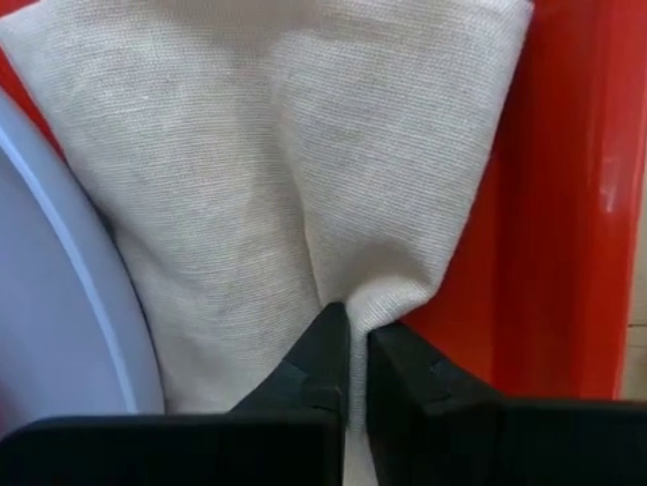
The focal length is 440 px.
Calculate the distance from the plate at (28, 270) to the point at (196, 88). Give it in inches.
3.3 in.
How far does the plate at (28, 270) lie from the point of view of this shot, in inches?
5.3 in.
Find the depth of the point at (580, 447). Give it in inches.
1.4 in.
